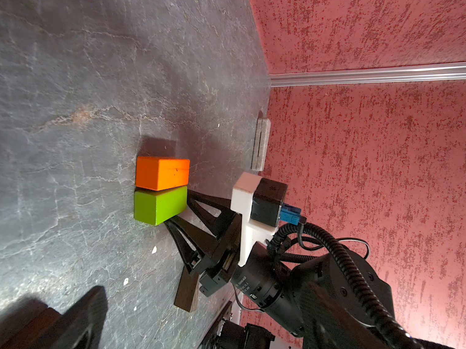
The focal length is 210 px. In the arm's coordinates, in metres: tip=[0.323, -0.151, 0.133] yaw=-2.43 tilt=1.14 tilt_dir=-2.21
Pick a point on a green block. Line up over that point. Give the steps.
Green block: pixel (157, 205)
Where the gripper would land: (47, 233)
Gap right in the image ≈ 0.084 m
Gap up in the image ≈ -0.008 m (measured parallel to the ground, though from here the point appears above the landing spot)
Image right, in the arm's axes = (cos(yaw), sin(yaw)) = (cos(-2.43), sin(-2.43)) = (-0.757, -0.653)
Image up, in the arm's axes = (-sin(yaw), cos(yaw)) = (0.653, -0.757)
Move = gap right × image right + gap up × image up = 0.084 × (-0.757, -0.653) + (-0.008) × (0.653, -0.757) = (-0.069, -0.049) m
New position = tip + move = (0.323, -0.151) + (-0.069, -0.049) = (0.254, -0.200) m
Distance to move = √((-0.069)² + (-0.049)²) = 0.085 m
Lined up already (within 0.02 m)? 0.085 ≥ 0.02, so no
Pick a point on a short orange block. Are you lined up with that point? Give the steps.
Short orange block: pixel (161, 173)
Where the gripper would land: (47, 233)
Gap right in the image ≈ 0.092 m
Gap up in the image ≈ 0.022 m
Image right, in the arm's axes = (cos(yaw), sin(yaw)) = (cos(-2.43), sin(-2.43)) = (-0.757, -0.653)
Image up, in the arm's axes = (-sin(yaw), cos(yaw)) = (0.653, -0.757)
Move = gap right × image right + gap up × image up = 0.092 × (-0.757, -0.653) + 0.022 × (0.653, -0.757) = (-0.055, -0.077) m
New position = tip + move = (0.323, -0.151) + (-0.055, -0.077) = (0.268, -0.228) m
Distance to move = √((-0.055)² + (-0.077)²) = 0.095 m
Lined up (within 0.02 m)? 0.095 ≥ 0.02, so no
